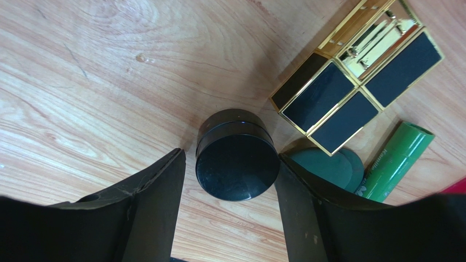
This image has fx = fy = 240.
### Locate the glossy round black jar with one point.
column 240, row 174

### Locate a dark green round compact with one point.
column 328, row 166

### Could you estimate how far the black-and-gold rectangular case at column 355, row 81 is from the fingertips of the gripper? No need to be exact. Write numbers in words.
Eight centimetres

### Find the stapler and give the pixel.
Stapler not visible

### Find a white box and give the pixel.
Can't see any white box

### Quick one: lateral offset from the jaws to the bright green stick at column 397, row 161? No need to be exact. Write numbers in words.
Right eleven centimetres

